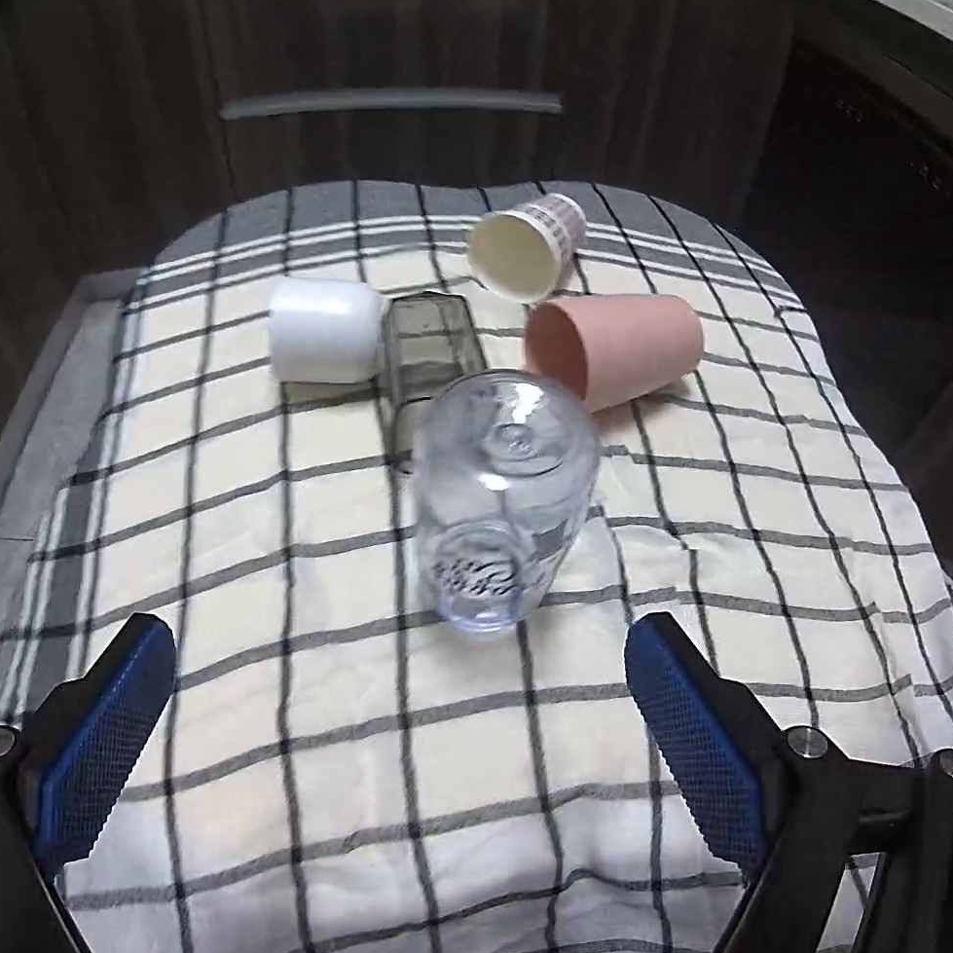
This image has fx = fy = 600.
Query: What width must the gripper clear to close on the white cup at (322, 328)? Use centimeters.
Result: roughly 6.5cm
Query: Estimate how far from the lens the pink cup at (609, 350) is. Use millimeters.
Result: Somewhere near 324mm.
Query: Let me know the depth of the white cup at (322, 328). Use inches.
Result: Its depth is about 13.6in.
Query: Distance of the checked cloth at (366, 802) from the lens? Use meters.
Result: Roughly 0.237m.
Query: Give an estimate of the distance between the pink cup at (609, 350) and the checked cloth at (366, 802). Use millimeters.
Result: Best guess: 269mm.
